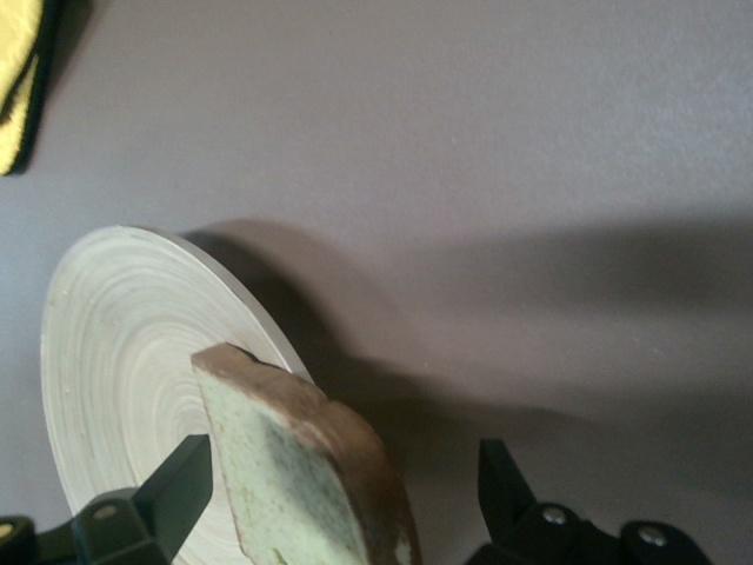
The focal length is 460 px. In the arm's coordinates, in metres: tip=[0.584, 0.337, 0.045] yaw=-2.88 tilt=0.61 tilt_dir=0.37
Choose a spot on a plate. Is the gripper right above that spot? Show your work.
Plate: at (117, 341)
Going straight down, the gripper lands at: (349, 450)
Offset right in the image ≈ -0.225 m
Offset up in the image ≈ -0.004 m
Image right, in the arm's axes = (cos(yaw), sin(yaw)) = (cos(-2.88), sin(-2.88)) = (-0.966, -0.259)
Image up, in the arm's axes = (-sin(yaw), cos(yaw)) = (0.259, -0.966)
Move = offset right × image right + offset up × image up = -0.225 × (-0.966, -0.259) + (-0.004) × (0.259, -0.966) = (0.216, 0.062) m
Target = tip + move = (0.584, 0.337) + (0.216, 0.062) = (0.800, 0.399) m
Length of the move = √(0.216² + 0.062²) = 0.225 m
Lined up (within 0.02 m)? 0.225 ≥ 0.02, so no
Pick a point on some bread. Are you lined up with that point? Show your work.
Bread: at (307, 472)
Going straight down, the gripper lands at: (349, 450)
Offset right in the image ≈ -0.006 m
Offset up in the image ≈ -0.003 m
Image right, in the arm's axes = (cos(yaw), sin(yaw)) = (cos(-2.88), sin(-2.88)) = (-0.966, -0.259)
Image up, in the arm's axes = (-sin(yaw), cos(yaw)) = (0.259, -0.966)
Move = offset right × image right + offset up × image up = -0.006 × (-0.966, -0.259) + (-0.003) × (0.259, -0.966) = (0.005, 0.004) m
Target = tip + move = (0.584, 0.337) + (0.005, 0.004) = (0.589, 0.341) m
Length of the move = √(0.005² + 0.004²) = 0.006 m
Lined up (within 0.02 m)? 0.006 < 0.02, so yes
